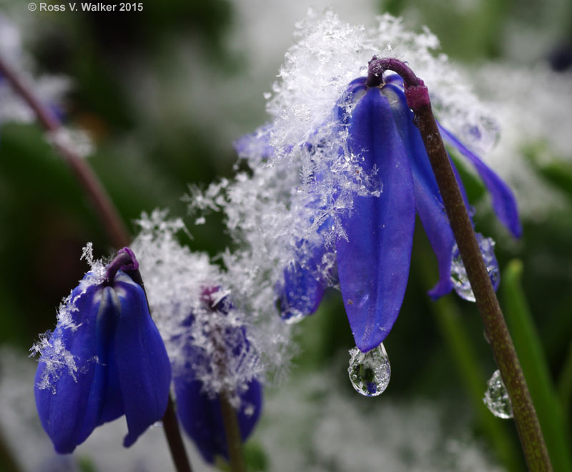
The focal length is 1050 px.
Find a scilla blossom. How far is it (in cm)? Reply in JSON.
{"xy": [101, 362], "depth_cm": 5.3}
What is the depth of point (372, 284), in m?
0.05
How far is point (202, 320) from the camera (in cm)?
5.9
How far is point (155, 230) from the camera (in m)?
0.06
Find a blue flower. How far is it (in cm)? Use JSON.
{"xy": [385, 213], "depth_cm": 5.3}
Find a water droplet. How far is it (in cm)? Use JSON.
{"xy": [462, 272], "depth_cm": 5.7}
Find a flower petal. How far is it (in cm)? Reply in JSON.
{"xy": [377, 227], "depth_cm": 5.3}
